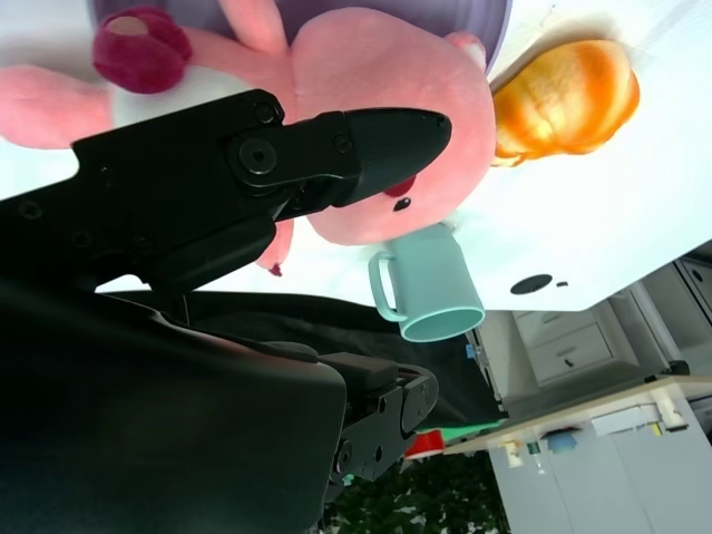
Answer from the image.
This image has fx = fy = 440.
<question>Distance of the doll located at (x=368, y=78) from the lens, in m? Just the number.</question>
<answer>0.184</answer>
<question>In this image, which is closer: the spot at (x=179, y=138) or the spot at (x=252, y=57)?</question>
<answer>spot at (x=179, y=138)</answer>
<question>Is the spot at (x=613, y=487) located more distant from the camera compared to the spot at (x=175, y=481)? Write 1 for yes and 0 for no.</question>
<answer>1</answer>
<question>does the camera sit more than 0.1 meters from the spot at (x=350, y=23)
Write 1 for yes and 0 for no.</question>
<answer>1</answer>
